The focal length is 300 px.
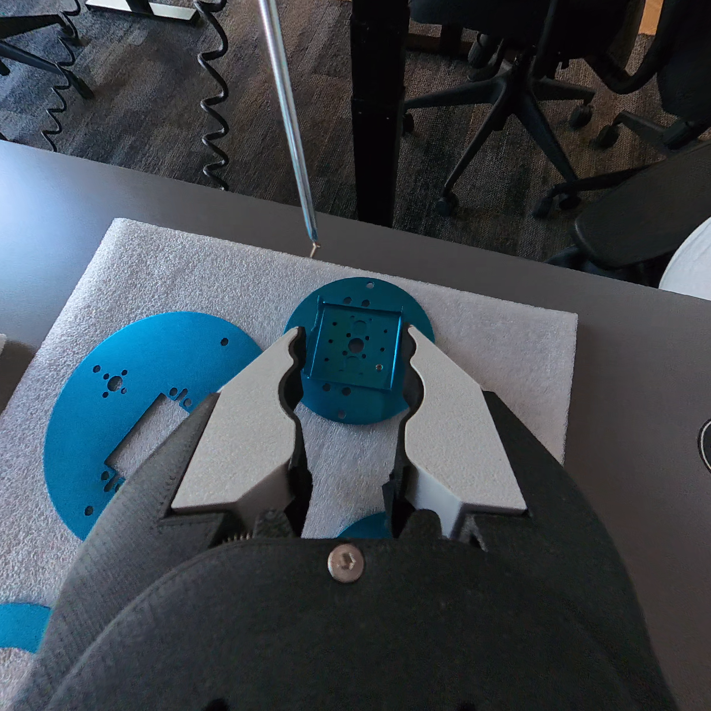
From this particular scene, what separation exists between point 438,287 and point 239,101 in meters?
1.541

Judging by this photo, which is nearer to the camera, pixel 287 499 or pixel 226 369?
pixel 287 499

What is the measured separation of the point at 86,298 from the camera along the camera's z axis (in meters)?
0.176

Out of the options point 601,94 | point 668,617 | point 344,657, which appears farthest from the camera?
point 601,94

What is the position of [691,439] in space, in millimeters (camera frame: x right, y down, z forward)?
(157, 39, 139)

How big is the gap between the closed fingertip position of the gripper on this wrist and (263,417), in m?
0.080

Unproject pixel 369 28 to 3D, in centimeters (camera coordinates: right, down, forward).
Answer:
(1.9, -43.7, 39.9)

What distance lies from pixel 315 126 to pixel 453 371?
1.404 metres

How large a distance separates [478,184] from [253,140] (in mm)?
865

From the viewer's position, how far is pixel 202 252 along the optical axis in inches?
7.16

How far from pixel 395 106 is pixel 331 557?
616 millimetres

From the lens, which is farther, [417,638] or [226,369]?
[226,369]

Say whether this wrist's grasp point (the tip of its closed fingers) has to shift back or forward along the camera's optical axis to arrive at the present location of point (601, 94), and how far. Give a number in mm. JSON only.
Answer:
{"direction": "forward", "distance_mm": 966}

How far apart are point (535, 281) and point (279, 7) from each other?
6.658 feet

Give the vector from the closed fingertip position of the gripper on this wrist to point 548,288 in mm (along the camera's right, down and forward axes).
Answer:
(107, -23, 12)

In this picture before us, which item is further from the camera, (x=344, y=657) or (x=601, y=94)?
(x=601, y=94)

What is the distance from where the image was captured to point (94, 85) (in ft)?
4.231

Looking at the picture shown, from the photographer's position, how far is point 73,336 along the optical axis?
17.0cm

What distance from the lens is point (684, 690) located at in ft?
0.374

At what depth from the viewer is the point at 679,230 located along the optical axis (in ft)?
0.911

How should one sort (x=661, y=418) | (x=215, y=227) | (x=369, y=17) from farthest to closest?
1. (x=369, y=17)
2. (x=215, y=227)
3. (x=661, y=418)

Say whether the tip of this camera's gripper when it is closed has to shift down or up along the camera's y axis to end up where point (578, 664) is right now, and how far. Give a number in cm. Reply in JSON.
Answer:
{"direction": "down", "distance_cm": 5.6}

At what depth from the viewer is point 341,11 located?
53.05 inches

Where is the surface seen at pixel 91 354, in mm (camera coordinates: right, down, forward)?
(-146, -1, 165)

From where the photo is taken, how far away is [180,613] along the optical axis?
0.147 feet

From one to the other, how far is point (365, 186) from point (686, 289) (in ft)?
1.836

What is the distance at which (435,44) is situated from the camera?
1207 millimetres
